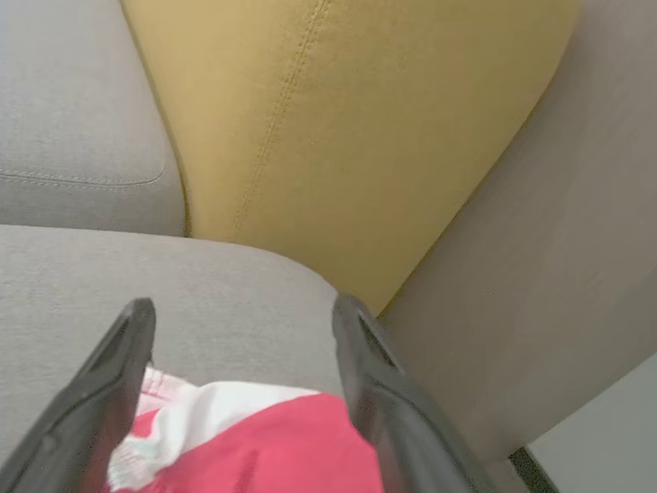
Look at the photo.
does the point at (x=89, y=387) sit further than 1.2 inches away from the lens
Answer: Yes
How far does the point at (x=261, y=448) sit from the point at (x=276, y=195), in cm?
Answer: 29.9 centimetres
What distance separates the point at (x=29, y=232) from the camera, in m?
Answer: 0.290 metres
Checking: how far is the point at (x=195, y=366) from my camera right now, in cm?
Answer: 24.6 centimetres
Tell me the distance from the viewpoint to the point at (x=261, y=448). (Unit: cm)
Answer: 18.8 centimetres
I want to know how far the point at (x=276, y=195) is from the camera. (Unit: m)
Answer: 0.451 metres
